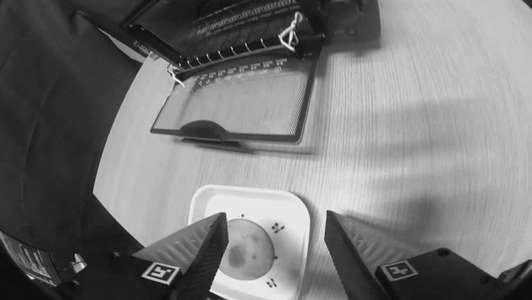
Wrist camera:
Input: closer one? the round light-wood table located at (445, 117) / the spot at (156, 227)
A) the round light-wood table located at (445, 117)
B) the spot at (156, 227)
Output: A) the round light-wood table located at (445, 117)
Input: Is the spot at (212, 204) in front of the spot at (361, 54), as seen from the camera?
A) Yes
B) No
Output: B) No
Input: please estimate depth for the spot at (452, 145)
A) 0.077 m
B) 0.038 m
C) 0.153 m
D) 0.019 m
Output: C) 0.153 m
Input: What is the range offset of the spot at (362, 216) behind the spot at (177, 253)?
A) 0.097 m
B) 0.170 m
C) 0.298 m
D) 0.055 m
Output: A) 0.097 m
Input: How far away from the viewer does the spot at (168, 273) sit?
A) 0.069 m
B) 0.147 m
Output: A) 0.069 m
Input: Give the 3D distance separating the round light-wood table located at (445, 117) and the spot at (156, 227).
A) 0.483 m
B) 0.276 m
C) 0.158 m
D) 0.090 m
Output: A) 0.483 m
